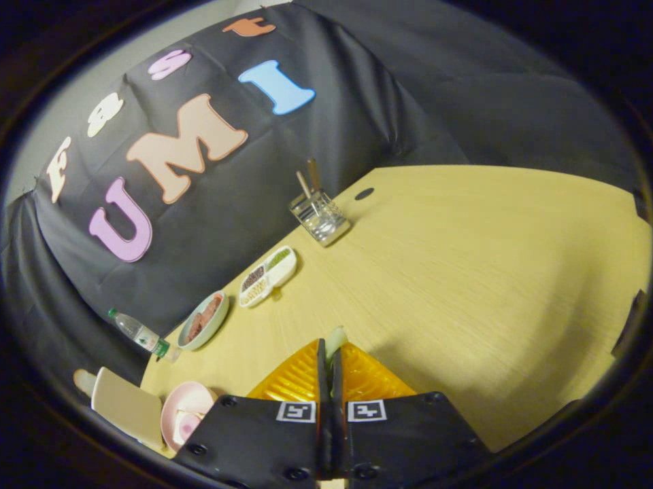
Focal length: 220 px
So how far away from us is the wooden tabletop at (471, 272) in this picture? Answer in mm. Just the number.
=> 184
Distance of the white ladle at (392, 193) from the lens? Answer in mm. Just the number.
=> White ladle not found
